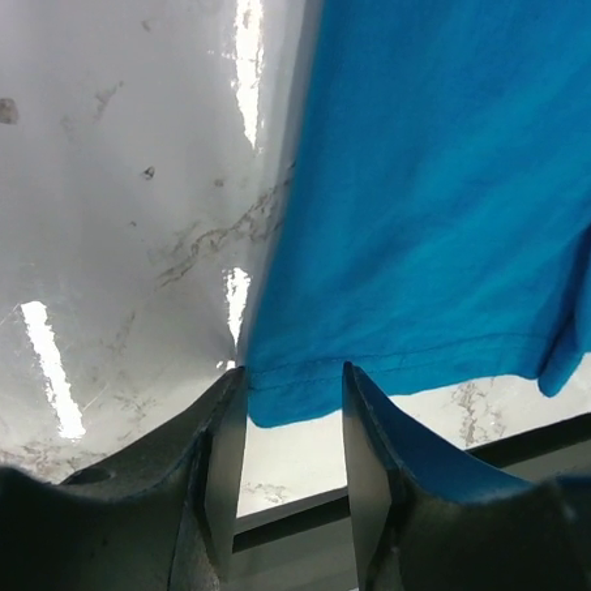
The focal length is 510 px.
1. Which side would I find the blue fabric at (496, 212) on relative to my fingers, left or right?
right
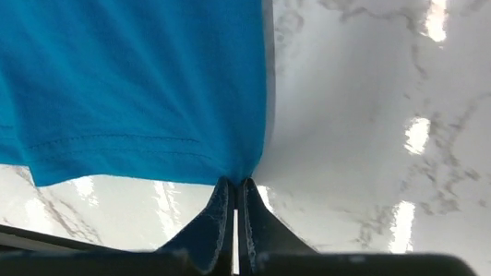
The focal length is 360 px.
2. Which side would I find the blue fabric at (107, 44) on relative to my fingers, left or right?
left
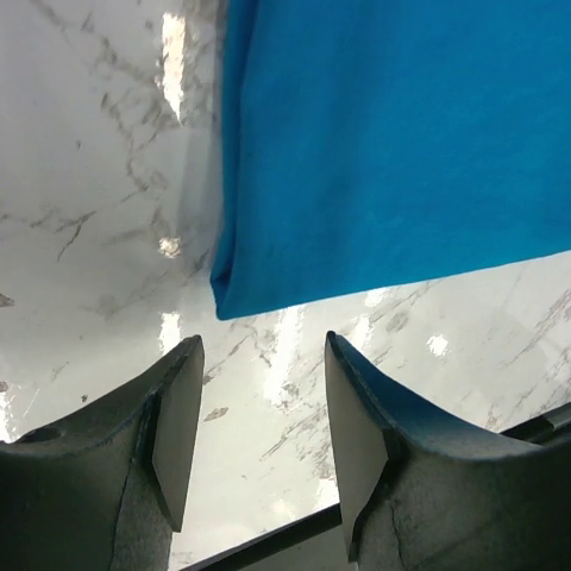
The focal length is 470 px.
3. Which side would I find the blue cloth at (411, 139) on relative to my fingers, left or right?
right
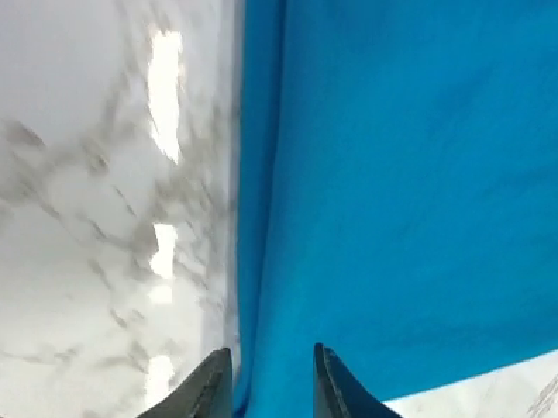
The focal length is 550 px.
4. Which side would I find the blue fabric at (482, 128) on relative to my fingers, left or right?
right
